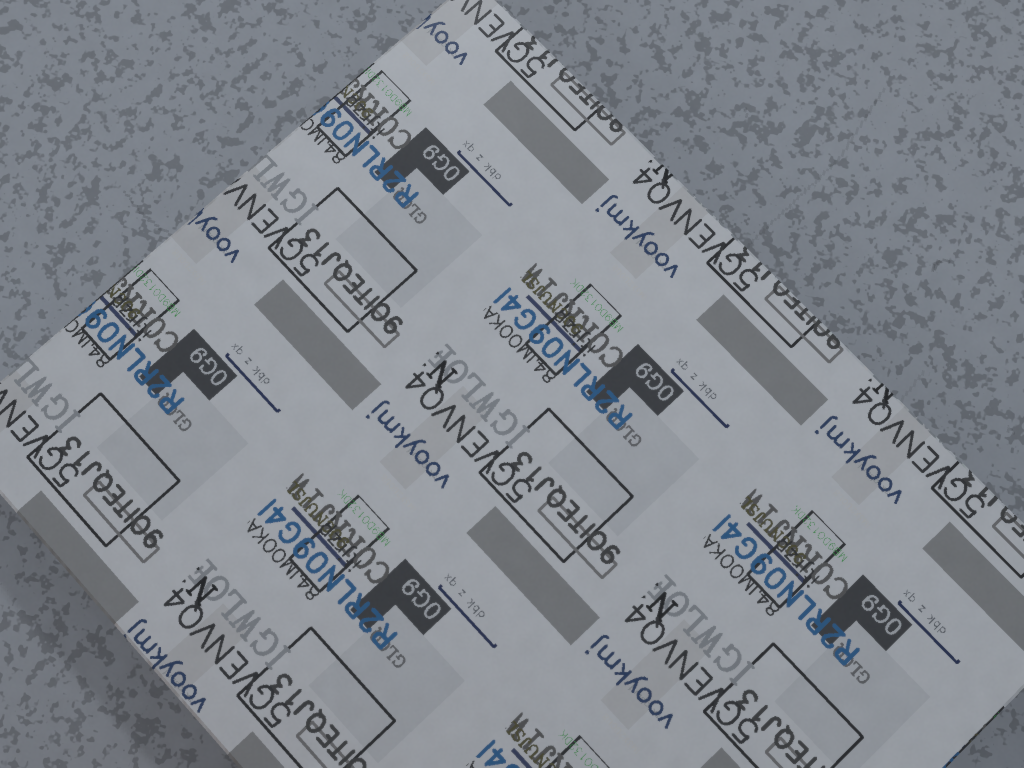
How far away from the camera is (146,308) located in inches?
14.37

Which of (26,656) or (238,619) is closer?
(238,619)

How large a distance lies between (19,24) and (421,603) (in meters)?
0.196

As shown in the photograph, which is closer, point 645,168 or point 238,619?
point 238,619

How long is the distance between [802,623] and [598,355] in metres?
0.078

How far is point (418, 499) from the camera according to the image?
1.167 ft

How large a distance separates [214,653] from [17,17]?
18.5 cm

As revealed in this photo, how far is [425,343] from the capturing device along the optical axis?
1.193 ft

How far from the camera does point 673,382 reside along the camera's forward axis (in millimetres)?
362

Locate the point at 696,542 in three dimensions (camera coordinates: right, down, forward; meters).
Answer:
(0.043, 0.037, 0.354)

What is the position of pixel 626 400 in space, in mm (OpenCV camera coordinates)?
(27, 4, 361)

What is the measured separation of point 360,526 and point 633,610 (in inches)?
2.60

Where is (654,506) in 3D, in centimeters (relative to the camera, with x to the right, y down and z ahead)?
(3.3, 2.9, 35.6)

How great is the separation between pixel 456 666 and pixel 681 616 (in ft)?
0.174

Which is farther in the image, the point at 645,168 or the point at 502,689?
the point at 645,168

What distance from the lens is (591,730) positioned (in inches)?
13.59

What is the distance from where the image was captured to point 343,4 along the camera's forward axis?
1.358 feet

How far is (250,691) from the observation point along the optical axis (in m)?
0.346

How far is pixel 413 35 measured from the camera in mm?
380

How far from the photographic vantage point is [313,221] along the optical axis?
0.370 metres

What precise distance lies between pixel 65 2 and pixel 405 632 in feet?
0.650
